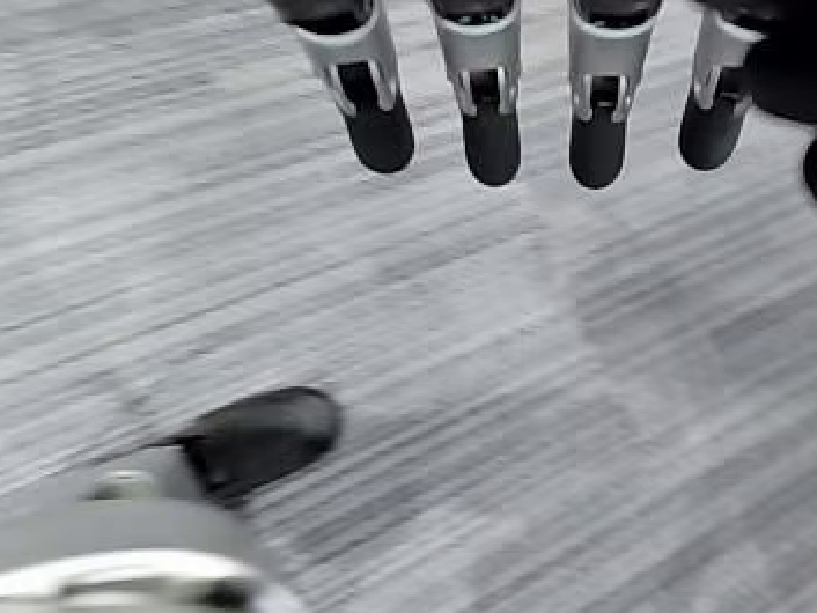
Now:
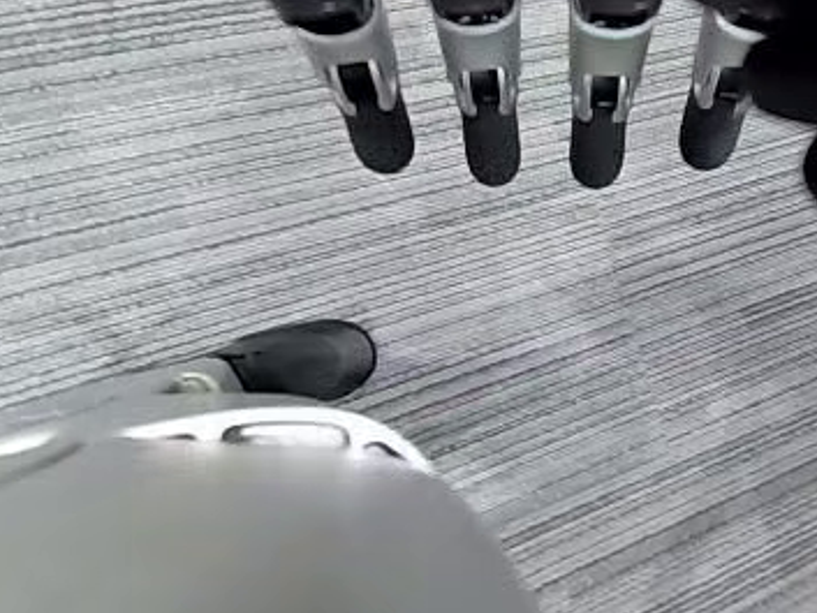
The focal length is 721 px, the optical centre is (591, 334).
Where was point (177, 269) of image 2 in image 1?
[128, 353]
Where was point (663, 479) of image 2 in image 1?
[649, 514]
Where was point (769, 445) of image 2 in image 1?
[754, 467]
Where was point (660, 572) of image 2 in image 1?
[657, 610]
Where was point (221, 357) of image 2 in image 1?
[174, 441]
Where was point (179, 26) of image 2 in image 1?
[109, 111]
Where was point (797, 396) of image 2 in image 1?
[779, 414]
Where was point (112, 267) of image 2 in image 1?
[60, 358]
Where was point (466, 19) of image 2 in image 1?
on the gripper
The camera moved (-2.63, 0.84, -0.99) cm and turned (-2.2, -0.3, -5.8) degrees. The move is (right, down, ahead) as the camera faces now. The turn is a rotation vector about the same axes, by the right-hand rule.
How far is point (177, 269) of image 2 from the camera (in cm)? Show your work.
In image 1: (128, 353)
Lens distortion: small
Without the rotation = (128, 353) rotated by (2.2, 0.3, 5.8) degrees = (135, 279)
Disparity in x = 135 - 177 = -42 px
Pixels from centre = 135 - 591 = -456 px
Depth = (focal length * move right - pixels from centre * move ahead) / disparity = (721 * (-2.63) - (-456) * (-0.99)) / (-42) = (-1896.23 - 451.44) / (-42) = -2347.67 / (-42) = 55.9 cm
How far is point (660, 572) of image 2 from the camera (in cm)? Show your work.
In image 1: (657, 610)
Lens distortion: small
Without the rotation = (657, 610) rotated by (2.2, 0.3, 5.8) degrees = (633, 584)
Disparity in x = 633 - 660 = -27 px
Pixels from centre = 633 - 591 = 42 px
Depth = (focal length * move right - pixels from centre * move ahead) / disparity = (721 * (-2.63) - 42 * (-0.99)) / (-27) = (-1896.23 - (-41.58)) / (-27) = -1854.65 / (-27) = 68.7 cm
